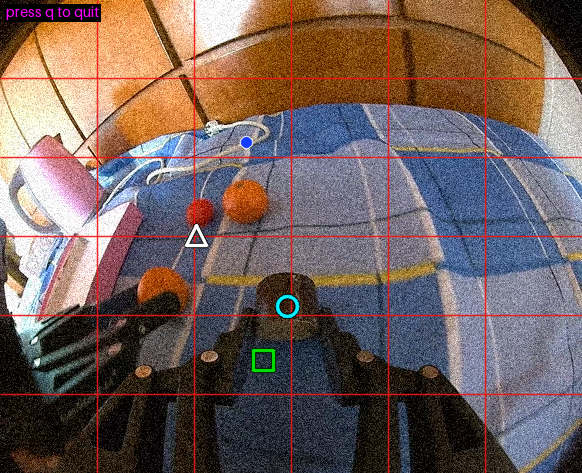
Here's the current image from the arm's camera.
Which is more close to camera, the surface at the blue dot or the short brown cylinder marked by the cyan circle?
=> short brown cylinder marked by the cyan circle
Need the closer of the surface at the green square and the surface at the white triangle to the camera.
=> surface at the green square
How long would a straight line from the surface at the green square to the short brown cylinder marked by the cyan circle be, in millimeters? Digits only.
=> 43
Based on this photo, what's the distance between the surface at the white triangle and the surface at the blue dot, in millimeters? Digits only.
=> 143
